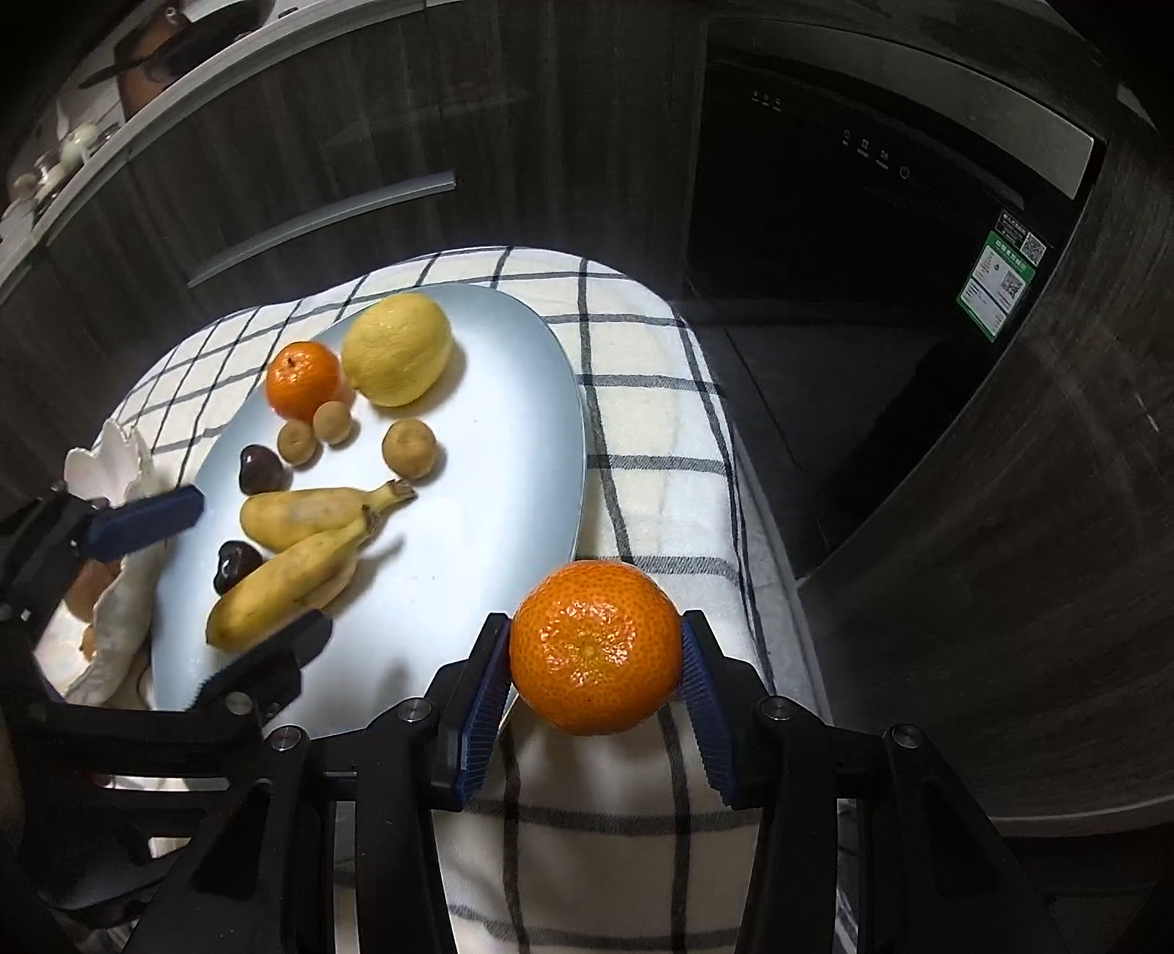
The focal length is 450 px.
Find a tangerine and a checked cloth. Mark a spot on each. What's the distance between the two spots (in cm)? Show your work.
Tangerine: at (596, 630), depth ≈ 10.0 cm
Checked cloth: at (605, 842), depth ≈ 13.0 cm
Difference across the image ≈ 9.3 cm
Depth difference = 13.0 - 10.0 = 3.0 cm
Straight-line distance = sqrt(difference across the image^2 + depth difference^2) = sqrt(9.3^2 + 3.0^2) = 9.8 cm
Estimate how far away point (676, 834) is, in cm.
13.0
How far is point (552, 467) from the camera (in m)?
0.187
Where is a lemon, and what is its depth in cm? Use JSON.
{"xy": [397, 343], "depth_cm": 18.9}
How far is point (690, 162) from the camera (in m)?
0.593
